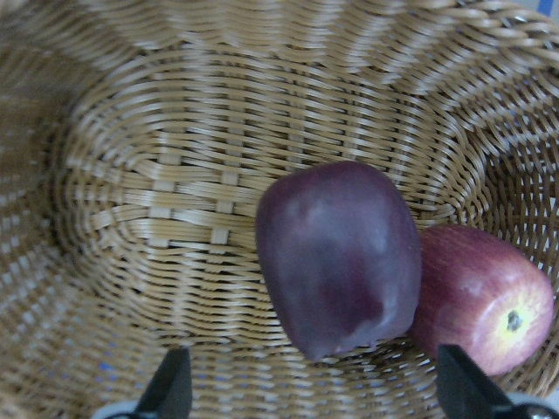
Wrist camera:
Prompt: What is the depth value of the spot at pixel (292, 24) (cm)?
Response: 18.7 cm.

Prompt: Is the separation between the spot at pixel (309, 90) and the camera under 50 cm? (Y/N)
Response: Y.

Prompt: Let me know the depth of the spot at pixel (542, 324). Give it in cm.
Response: 21.2 cm.

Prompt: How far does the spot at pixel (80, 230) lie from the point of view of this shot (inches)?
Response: 8.4 in.

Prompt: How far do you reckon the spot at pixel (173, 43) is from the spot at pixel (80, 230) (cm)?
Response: 10.8 cm.

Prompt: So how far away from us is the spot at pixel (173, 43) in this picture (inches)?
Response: 7.7 in.

